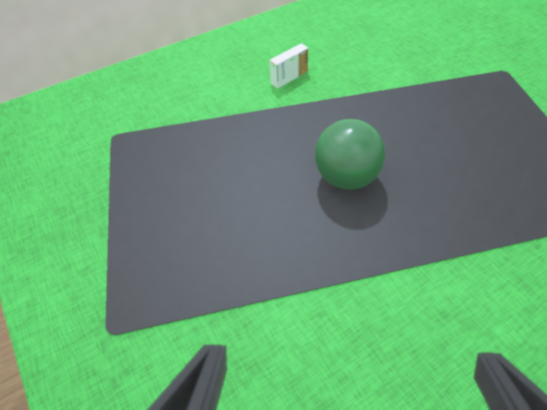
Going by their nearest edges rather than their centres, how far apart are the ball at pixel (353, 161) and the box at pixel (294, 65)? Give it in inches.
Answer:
5.1
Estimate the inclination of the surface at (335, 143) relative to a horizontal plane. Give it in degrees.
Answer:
37
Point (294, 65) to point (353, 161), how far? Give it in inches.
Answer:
7.9
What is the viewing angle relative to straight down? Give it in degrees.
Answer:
37
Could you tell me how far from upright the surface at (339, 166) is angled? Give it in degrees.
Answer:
24
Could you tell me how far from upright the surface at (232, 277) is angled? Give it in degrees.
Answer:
90
